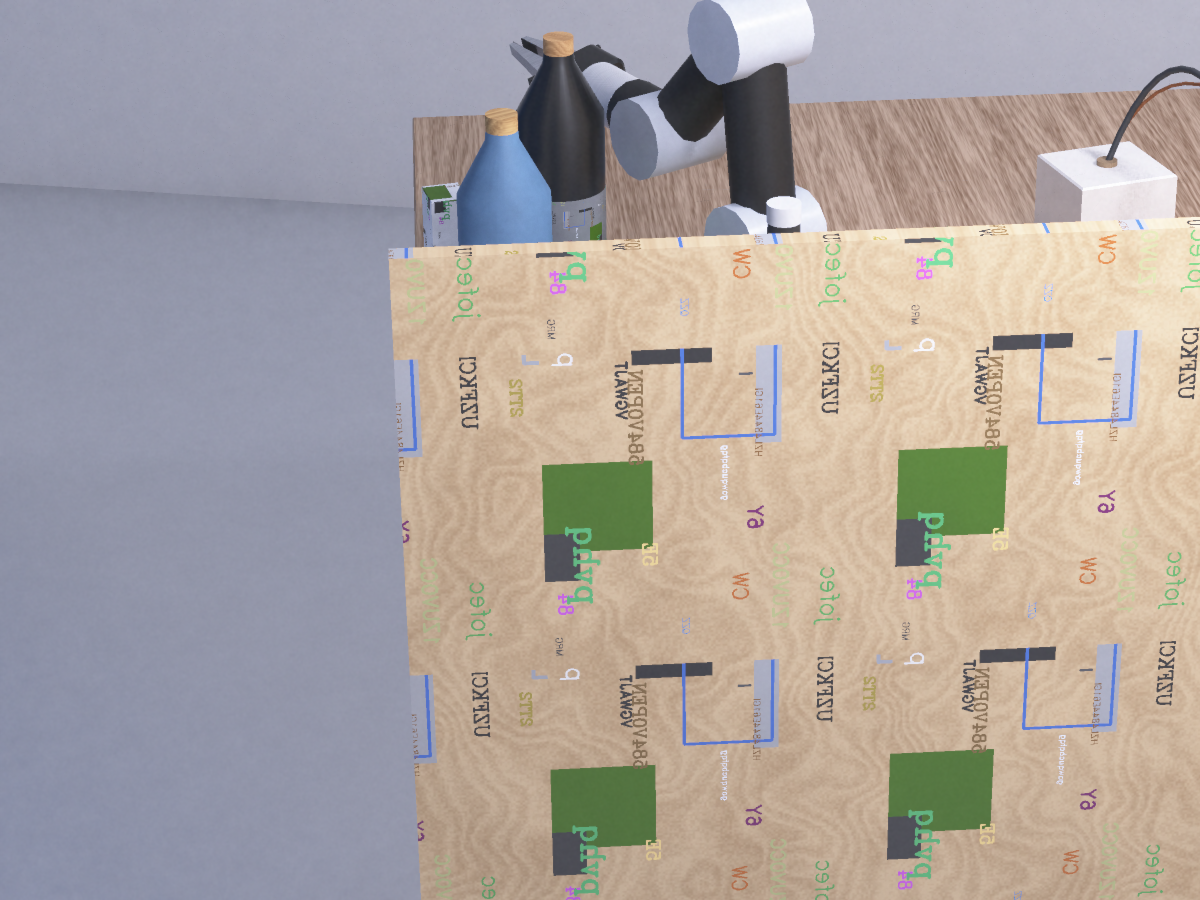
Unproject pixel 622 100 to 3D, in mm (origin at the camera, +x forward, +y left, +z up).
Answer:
(3184, -23, 350)

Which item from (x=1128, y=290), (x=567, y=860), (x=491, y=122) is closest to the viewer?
(x=1128, y=290)

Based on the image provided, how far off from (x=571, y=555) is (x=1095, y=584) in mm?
418

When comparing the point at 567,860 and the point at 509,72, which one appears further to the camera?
the point at 509,72

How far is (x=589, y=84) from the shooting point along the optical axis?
3279 mm

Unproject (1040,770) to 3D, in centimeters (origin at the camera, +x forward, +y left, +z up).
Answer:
(259.9, -36.0, -26.2)

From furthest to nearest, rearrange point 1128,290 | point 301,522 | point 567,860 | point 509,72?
point 509,72, point 301,522, point 567,860, point 1128,290

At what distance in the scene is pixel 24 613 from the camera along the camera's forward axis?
14.030 feet

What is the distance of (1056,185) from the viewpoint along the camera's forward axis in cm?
331.0

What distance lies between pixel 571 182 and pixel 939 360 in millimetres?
785

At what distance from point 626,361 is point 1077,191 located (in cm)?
99.4

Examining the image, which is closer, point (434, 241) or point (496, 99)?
point (434, 241)

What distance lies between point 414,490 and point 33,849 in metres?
1.487

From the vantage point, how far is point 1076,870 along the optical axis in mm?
2646

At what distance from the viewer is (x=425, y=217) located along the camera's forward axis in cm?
308.4

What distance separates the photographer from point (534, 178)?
2933 mm

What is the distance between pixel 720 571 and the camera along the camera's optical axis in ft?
8.196

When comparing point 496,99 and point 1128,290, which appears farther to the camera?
point 496,99

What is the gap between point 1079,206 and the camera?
3.266 meters

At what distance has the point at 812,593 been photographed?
2512 mm

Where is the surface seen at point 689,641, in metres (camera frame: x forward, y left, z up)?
(2.525, -0.071, -0.152)

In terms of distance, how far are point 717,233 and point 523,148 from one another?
0.286m

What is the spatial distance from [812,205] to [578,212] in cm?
23.1
